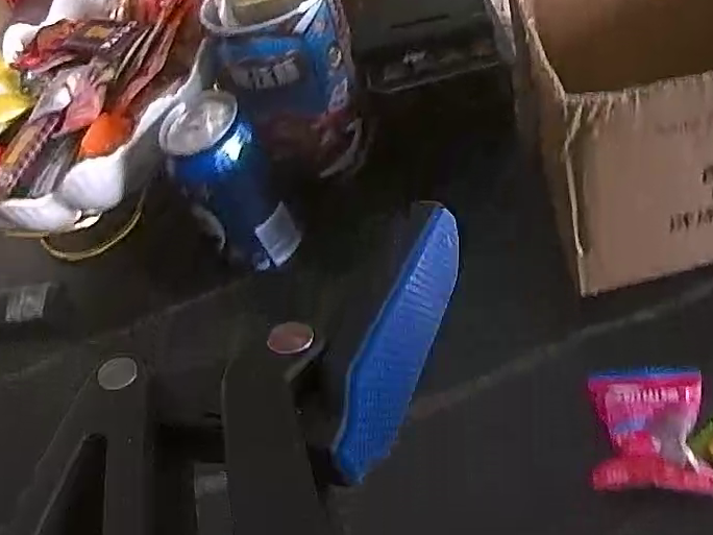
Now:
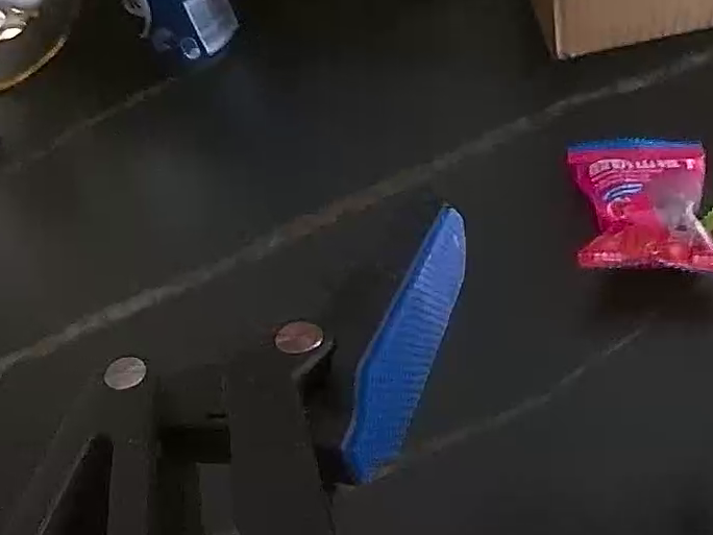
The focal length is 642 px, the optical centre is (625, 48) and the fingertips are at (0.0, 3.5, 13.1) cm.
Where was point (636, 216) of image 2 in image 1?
[639, 448]
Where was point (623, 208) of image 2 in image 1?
[630, 441]
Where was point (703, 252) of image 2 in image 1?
[691, 474]
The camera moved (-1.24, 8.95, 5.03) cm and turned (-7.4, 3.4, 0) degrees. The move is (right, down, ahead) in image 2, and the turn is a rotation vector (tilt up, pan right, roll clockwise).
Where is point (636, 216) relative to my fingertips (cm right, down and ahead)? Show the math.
Match in image 1: (639, 448)
Lens distortion: too large to triangulate
Depth by eye ≈ 22.1 cm
Right of the camera = (x - centre x) × depth / focal length = (636 - 625) × 22.1 / 642 = 0.4 cm
Down from the camera = (y - centre y) × depth / focal length = (216 - 48) × 22.1 / 642 = 5.8 cm
From the fingertips = (right, down, depth) - fingertips = (0.4, 5.8, 22.1) - (0.0, 3.5, 13.1) = (0.4, 2.3, 9.0) cm
Would closing now pinch that exact spot? no
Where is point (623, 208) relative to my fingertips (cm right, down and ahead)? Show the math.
Match in image 1: (630, 441)
Lens distortion: too large to triangulate
Depth by eye ≈ 22.3 cm
Right of the camera = (x - centre x) × depth / focal length = (623 - 625) × 22.3 / 642 = -0.1 cm
Down from the camera = (y - centre y) × depth / focal length = (208 - 48) × 22.3 / 642 = 5.6 cm
From the fingertips = (right, down, depth) - fingertips = (-0.1, 5.6, 22.3) - (0.0, 3.5, 13.1) = (-0.1, 2.1, 9.2) cm
Would closing now pinch that exact spot? no
